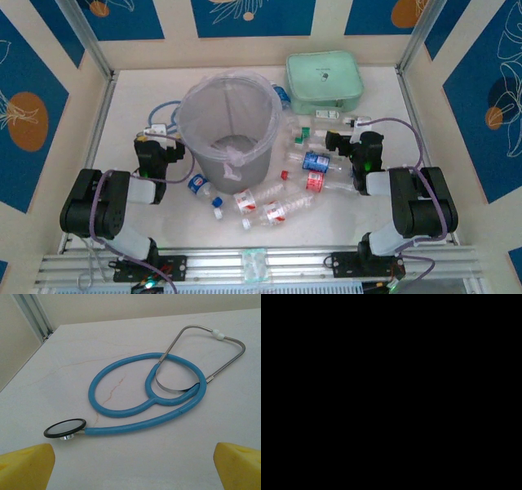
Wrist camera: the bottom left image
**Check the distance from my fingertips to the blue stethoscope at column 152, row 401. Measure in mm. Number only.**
116

